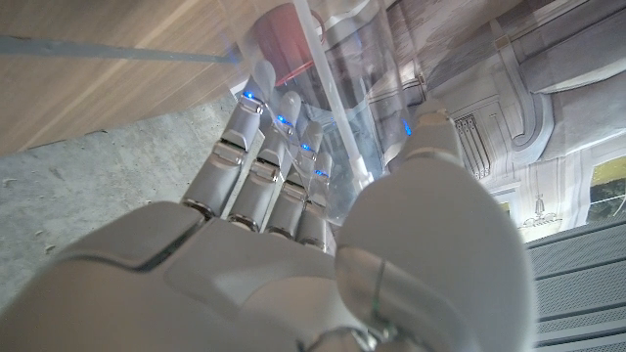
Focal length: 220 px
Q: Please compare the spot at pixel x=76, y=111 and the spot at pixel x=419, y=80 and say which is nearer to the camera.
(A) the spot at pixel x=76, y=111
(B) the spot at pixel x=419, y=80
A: (A) the spot at pixel x=76, y=111
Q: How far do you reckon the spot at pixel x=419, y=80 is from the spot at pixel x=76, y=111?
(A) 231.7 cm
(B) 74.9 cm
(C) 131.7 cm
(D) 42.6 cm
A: (B) 74.9 cm
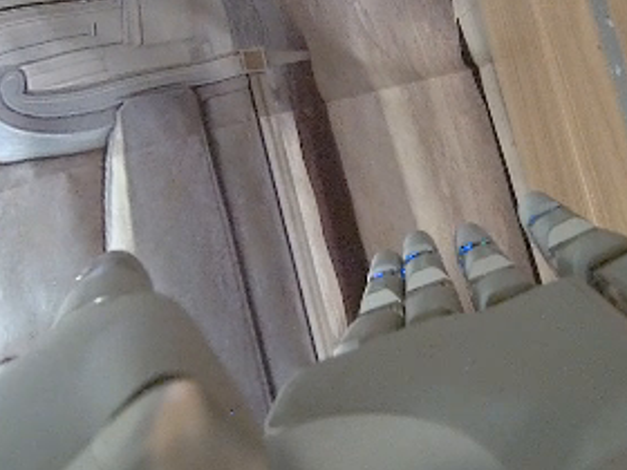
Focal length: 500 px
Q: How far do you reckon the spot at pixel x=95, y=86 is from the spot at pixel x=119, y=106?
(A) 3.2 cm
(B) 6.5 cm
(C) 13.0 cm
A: (A) 3.2 cm
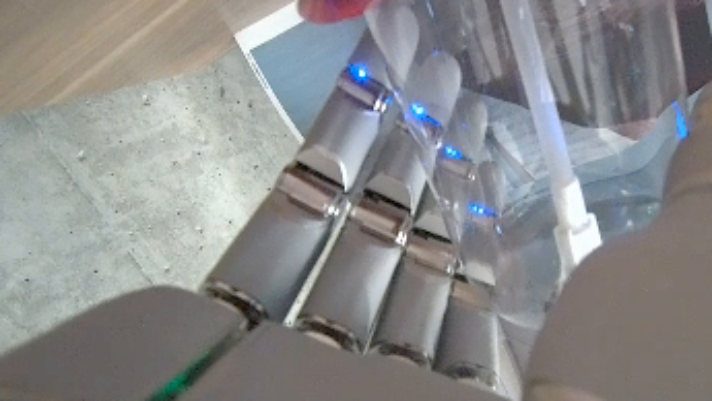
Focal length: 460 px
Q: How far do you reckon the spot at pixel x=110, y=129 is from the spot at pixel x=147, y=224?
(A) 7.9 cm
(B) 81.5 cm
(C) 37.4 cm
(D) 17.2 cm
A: (A) 7.9 cm
